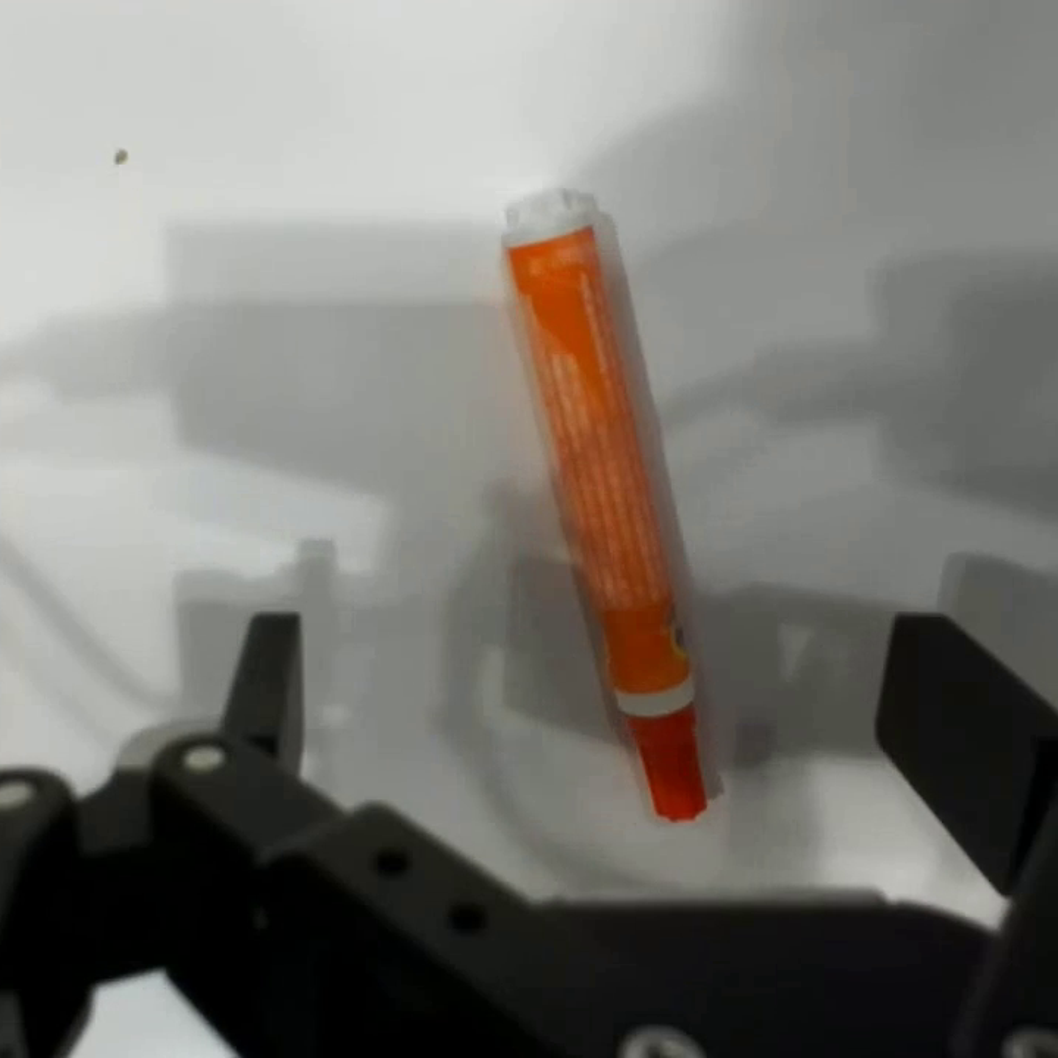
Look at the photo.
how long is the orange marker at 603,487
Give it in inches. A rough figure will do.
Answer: 5 in.
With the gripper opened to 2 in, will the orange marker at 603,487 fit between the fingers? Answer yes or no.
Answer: Yes.
